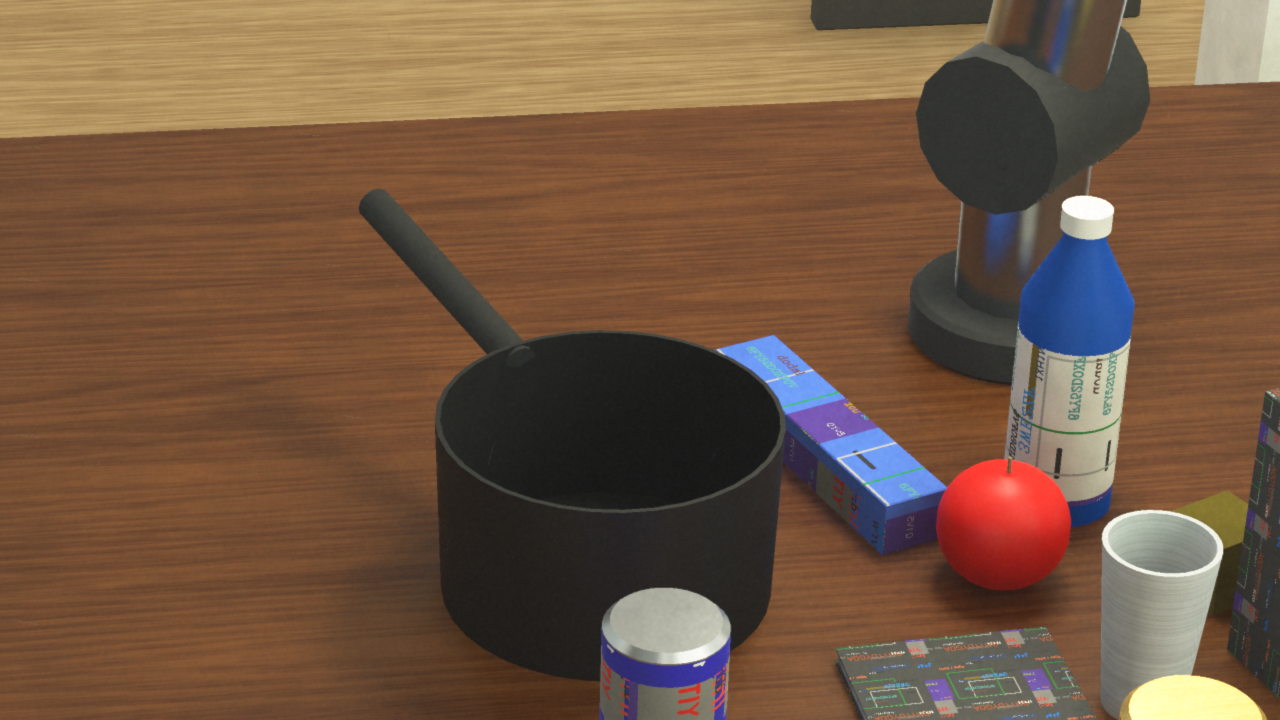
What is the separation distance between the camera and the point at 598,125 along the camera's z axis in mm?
2387

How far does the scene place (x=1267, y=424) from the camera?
5.684 feet

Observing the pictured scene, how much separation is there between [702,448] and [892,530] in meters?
0.124

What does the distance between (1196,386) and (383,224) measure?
548 millimetres

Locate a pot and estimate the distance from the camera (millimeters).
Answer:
[591,454], 1922 millimeters

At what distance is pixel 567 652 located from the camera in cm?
176.5

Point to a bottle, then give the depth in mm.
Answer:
[1073,362], 1865 mm

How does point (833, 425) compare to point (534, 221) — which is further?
point (534, 221)

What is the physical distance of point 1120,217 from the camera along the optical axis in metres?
2.280

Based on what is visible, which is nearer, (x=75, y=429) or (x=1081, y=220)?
(x=1081, y=220)

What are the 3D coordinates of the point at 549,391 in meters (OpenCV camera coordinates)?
(-0.054, 0.019, 1.893)

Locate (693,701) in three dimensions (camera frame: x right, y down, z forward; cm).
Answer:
(2.7, 17.3, 160.4)

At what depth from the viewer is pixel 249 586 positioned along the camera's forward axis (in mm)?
1845

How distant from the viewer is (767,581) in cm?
182.0

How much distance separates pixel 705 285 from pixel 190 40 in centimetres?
197.2

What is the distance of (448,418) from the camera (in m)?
1.826

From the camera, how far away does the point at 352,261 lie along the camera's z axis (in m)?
2.191

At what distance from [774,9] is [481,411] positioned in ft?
7.714

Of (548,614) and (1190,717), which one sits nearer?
(1190,717)
